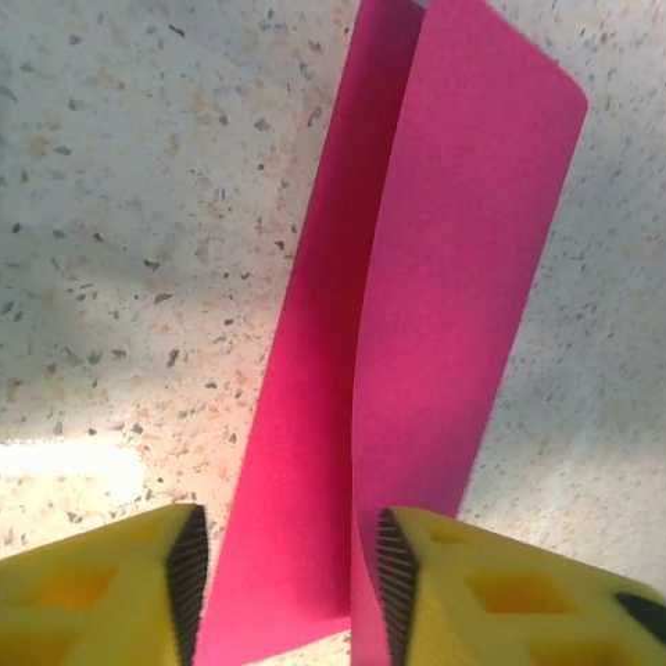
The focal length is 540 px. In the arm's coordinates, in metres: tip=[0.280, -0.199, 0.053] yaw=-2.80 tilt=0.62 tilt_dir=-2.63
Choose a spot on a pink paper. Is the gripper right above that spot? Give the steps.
Pink paper: pixel (389, 357)
Going straight down, the gripper lands at: (185, 420)
Offset right in the picture ≈ 0.062 m
Offset up in the picture ≈ 0.002 m
Picture right, in the arm's axes = (cos(yaw), sin(yaw)) = (cos(-2.80), sin(-2.80)) = (-0.942, -0.335)
Picture up, in the arm's axes = (-sin(yaw), cos(yaw)) = (0.335, -0.942)
Move = offset right * picture right + offset up * picture up = 0.062 * (-0.942, -0.335) + 0.002 * (0.335, -0.942) = (-0.058, -0.023) m
Goal = tip + move = (0.280, -0.199) + (-0.058, -0.023) = (0.222, -0.222) m
Distance to move = sqrt((-0.058)^2 + (-0.023)^2) = 0.062 m
Lined up (within 0.02 m)? 0.062 >= 0.02, so no
